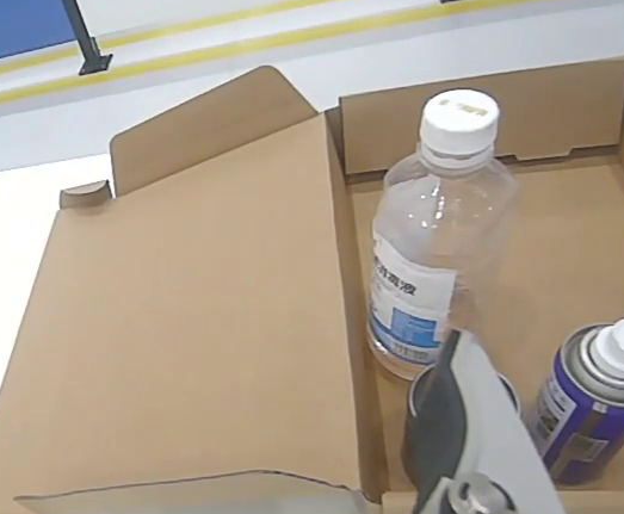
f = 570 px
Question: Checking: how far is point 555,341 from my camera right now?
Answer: 40.3 cm

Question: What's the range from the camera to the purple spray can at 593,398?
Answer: 27.6 cm

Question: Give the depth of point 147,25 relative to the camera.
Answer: 238.1 cm

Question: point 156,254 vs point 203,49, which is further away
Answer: point 203,49

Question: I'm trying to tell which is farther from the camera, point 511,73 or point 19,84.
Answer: point 19,84

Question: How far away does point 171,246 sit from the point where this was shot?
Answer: 44.0 cm

